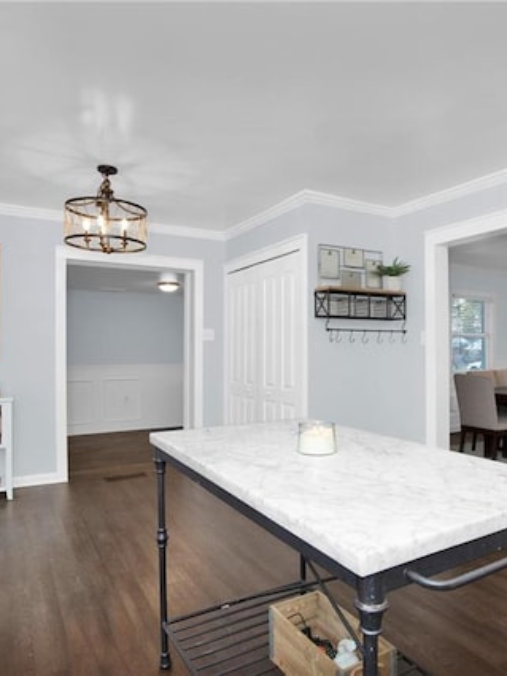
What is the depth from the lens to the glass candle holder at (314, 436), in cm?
177.1
